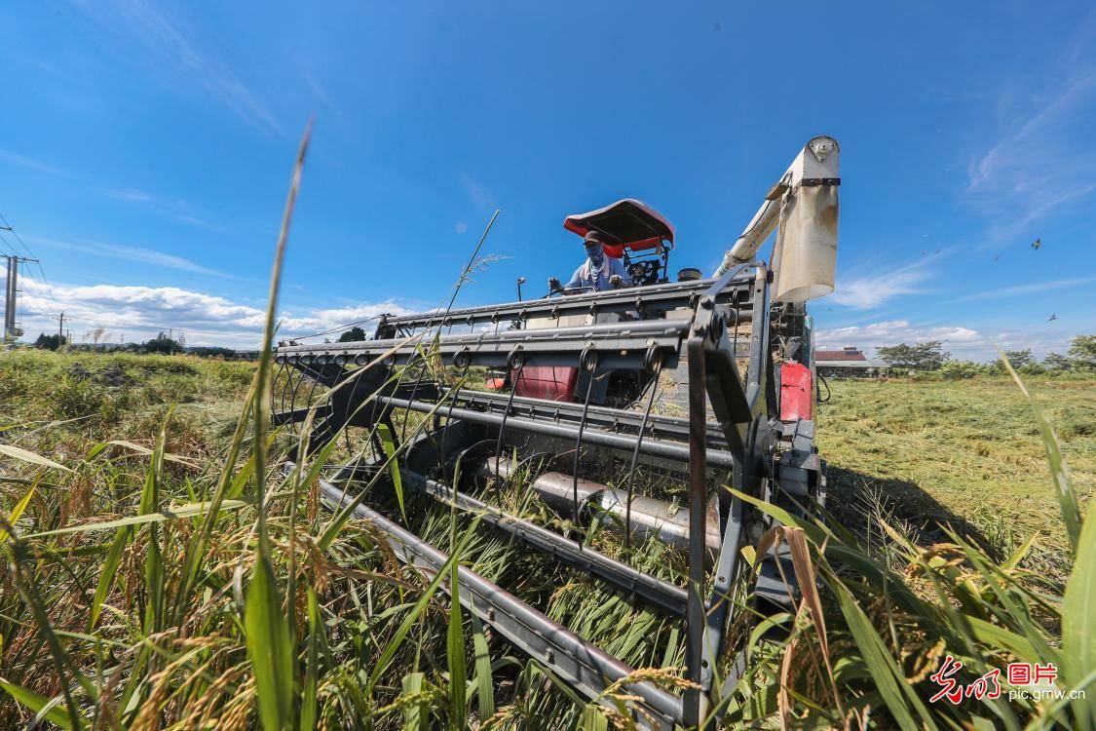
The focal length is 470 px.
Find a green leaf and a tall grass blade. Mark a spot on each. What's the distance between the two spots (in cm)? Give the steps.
Green leaf: at (145, 518), depth ~ 57.3 cm
Tall grass blade: at (155, 534), depth ~ 60.0 cm
Offset in the image plane ~ 3.2 cm
Depth offset = 60.0 - 57.3 = 2.7 cm
Distance = sqrt(offset in the image plane**2 + depth offset**2) = sqrt(3.2**2 + 2.7**2) = 4.2 cm
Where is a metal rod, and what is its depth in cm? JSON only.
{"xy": [577, 302], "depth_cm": 212.7}
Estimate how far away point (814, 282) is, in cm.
144.1
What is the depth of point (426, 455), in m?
1.760
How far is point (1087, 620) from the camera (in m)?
0.485
